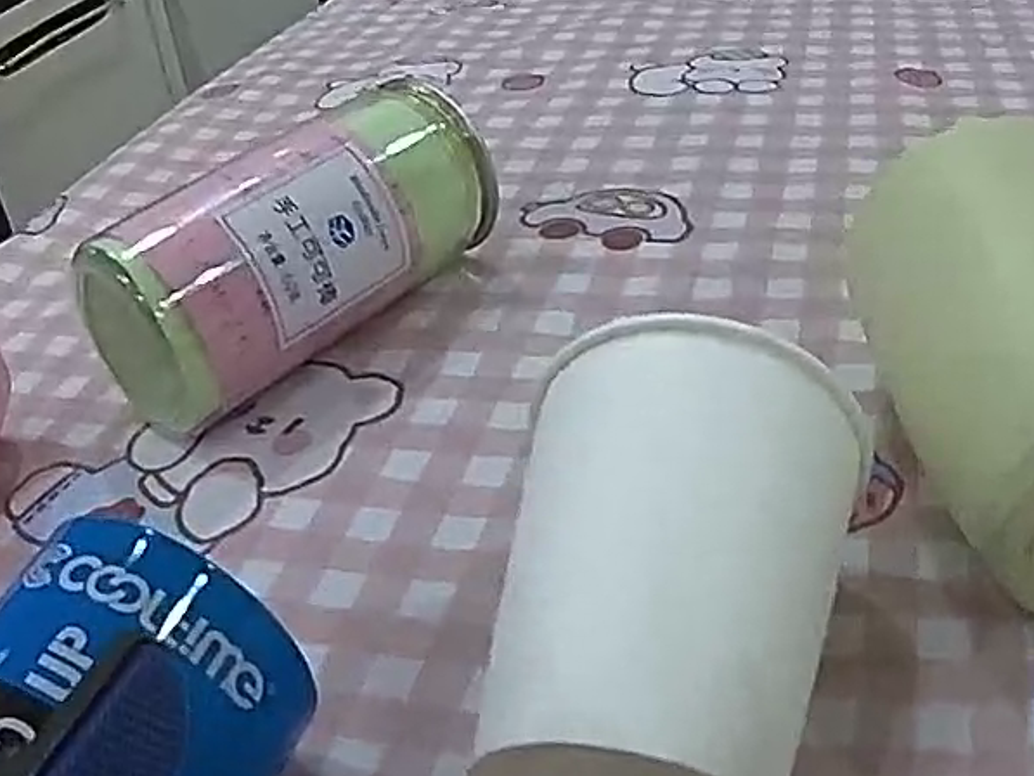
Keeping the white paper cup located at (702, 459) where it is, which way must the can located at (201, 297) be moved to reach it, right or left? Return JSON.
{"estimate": "right"}
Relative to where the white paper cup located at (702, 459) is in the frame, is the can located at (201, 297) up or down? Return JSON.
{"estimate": "up"}
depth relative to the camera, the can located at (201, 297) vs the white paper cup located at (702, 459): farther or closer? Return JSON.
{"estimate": "farther"}
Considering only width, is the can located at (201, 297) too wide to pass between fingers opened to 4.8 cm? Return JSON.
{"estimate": true}
